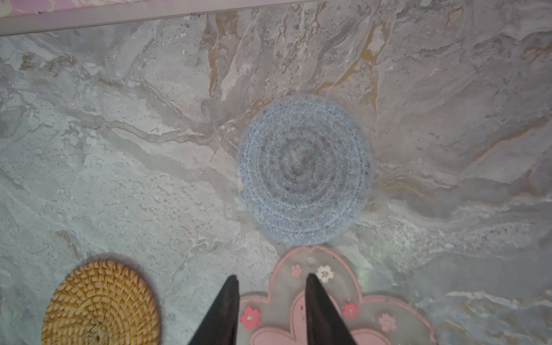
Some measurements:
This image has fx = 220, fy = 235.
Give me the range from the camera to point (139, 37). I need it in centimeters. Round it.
21
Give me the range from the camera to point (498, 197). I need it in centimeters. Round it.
16
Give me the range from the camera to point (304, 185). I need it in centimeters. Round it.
17
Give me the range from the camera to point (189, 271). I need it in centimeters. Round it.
18
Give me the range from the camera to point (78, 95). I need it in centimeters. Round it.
21
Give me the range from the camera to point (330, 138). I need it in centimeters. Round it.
17
